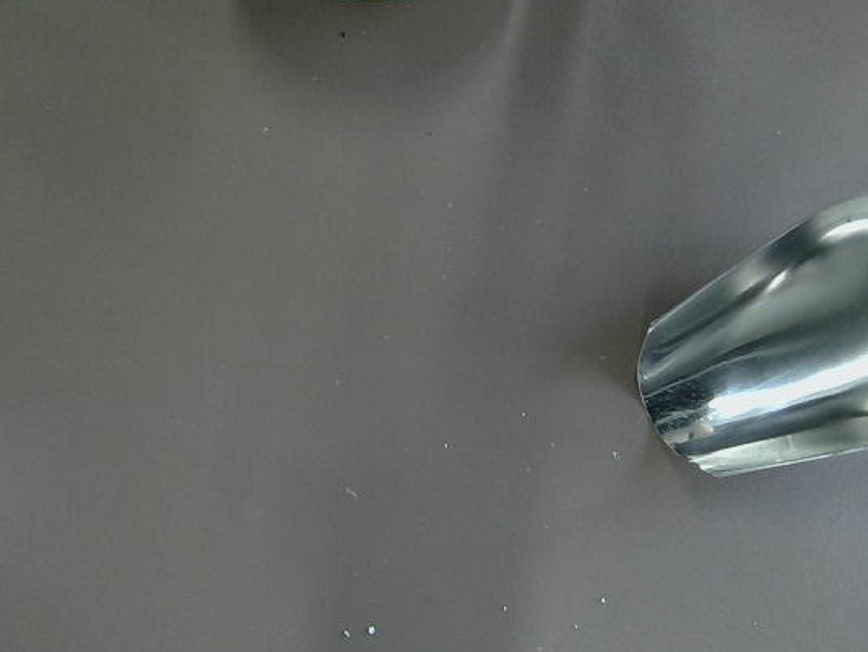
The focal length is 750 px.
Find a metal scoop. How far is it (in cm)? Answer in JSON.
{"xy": [839, 335], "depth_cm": 30.2}
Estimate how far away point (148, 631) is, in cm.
33.4
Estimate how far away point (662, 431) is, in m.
0.33
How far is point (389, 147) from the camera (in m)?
0.35
